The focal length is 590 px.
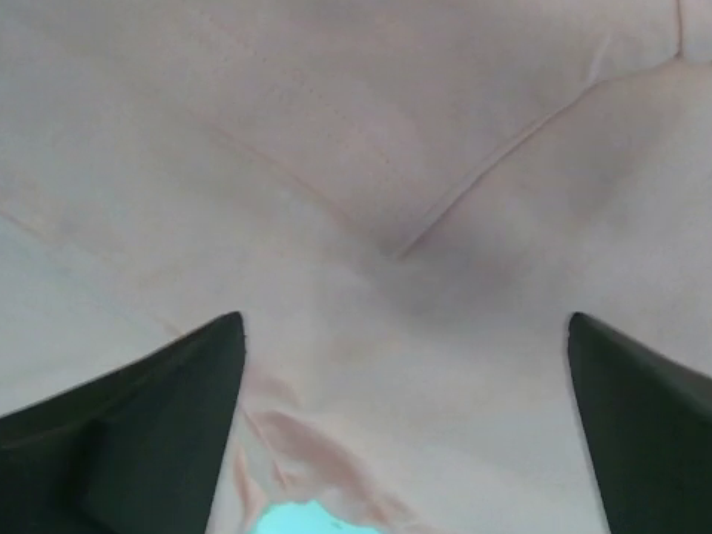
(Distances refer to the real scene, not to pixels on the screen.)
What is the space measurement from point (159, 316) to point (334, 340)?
0.209 feet

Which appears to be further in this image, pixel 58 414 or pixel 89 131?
pixel 89 131

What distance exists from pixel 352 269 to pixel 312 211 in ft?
0.08

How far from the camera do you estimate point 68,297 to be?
8.59 inches

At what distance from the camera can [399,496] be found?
0.802ft

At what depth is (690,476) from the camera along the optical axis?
0.08 meters

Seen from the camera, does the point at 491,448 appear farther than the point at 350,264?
Yes

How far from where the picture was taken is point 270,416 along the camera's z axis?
0.23 m

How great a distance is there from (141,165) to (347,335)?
0.282 ft

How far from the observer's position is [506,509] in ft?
0.78

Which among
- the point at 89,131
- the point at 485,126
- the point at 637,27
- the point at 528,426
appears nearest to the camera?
the point at 637,27

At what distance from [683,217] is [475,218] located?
0.06m

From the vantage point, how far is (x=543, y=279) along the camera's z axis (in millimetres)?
179

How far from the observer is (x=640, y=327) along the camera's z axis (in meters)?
0.18

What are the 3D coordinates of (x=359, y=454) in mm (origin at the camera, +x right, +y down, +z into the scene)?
(2, 75, 235)

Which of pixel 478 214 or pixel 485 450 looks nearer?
pixel 478 214

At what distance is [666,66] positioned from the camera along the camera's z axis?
14.1cm

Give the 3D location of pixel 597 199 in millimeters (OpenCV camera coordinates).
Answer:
(70, -20, 163)

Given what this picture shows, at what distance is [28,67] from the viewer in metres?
0.17

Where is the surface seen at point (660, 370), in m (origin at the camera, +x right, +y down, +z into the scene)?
(0.053, 0.018, 0.097)

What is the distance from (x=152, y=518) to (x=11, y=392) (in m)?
0.19

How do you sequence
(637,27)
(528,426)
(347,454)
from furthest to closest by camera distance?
(347,454) > (528,426) > (637,27)

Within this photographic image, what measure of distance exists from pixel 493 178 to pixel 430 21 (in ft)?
0.15
